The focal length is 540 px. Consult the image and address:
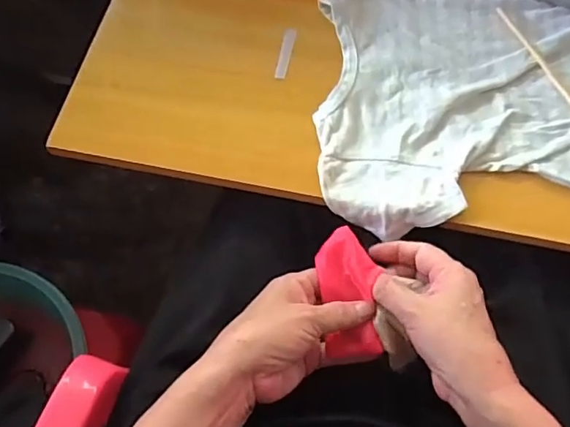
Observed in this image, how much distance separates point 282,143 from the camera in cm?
46.8

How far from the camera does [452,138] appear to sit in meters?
0.464

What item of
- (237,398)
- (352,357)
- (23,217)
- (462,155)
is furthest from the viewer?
(23,217)

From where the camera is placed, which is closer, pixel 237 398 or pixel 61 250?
pixel 237 398

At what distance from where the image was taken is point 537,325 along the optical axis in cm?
43.3

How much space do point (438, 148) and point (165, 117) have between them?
0.239 metres

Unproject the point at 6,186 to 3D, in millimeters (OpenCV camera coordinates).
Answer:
(-466, -45, 900)

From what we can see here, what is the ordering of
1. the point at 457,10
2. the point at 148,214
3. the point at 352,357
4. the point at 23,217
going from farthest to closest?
the point at 148,214 → the point at 23,217 → the point at 457,10 → the point at 352,357

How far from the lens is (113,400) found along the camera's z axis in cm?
41.9

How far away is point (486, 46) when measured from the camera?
0.512 m

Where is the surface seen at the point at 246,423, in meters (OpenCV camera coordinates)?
(-0.027, 0.146, 0.372)

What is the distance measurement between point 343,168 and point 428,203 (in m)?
0.075

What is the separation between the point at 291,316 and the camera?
36.9 cm

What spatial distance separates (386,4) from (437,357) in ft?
1.154

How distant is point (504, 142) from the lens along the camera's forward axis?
1.518 feet

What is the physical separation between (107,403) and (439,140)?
1.136ft

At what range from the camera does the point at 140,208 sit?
102.2cm

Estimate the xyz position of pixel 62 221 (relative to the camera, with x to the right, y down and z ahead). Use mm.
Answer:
(-395, 14, 954)

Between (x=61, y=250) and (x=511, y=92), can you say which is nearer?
(x=511, y=92)

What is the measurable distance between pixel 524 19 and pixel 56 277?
2.612 ft

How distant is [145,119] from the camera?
1.528ft

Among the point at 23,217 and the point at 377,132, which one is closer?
the point at 377,132

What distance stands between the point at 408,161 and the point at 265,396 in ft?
0.735
